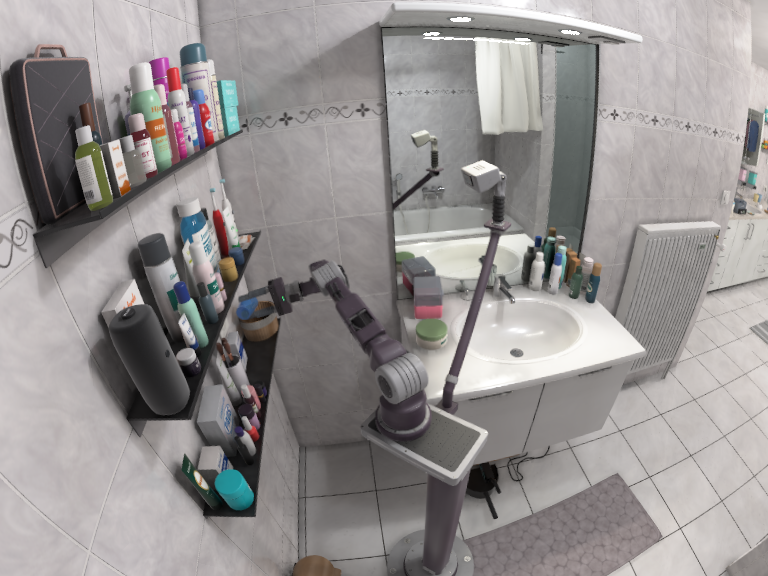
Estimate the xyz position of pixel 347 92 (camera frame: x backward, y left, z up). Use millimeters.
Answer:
(-1076, 115, 615)

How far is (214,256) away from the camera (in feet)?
2.90

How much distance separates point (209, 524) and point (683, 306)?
233.3 centimetres

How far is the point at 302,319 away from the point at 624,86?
5.278ft

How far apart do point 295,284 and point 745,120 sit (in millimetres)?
2395

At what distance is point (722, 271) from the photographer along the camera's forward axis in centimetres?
258.0

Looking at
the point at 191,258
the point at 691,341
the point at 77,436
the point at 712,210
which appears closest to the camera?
the point at 77,436

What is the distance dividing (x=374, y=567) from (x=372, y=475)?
1.620 feet

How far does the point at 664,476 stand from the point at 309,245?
6.849 ft

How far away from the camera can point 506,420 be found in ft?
3.87

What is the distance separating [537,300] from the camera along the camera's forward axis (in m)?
1.40

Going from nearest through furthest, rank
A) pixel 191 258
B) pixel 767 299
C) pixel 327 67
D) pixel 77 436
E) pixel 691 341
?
pixel 77 436, pixel 191 258, pixel 327 67, pixel 691 341, pixel 767 299

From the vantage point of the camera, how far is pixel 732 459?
4.448ft

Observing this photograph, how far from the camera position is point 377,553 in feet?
4.44

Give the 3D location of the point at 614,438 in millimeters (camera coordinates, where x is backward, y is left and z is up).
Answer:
(-1713, -1282, -837)

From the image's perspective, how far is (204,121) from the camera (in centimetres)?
71.6

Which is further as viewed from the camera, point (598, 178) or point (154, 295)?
point (598, 178)

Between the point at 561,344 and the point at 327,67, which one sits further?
the point at 561,344

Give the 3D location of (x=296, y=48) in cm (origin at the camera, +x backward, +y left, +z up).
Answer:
(-98.2, 27.0, 73.9)

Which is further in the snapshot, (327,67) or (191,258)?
(327,67)

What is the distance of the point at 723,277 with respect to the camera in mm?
2622

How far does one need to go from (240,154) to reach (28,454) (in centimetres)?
106.8

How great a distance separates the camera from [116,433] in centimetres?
46.0
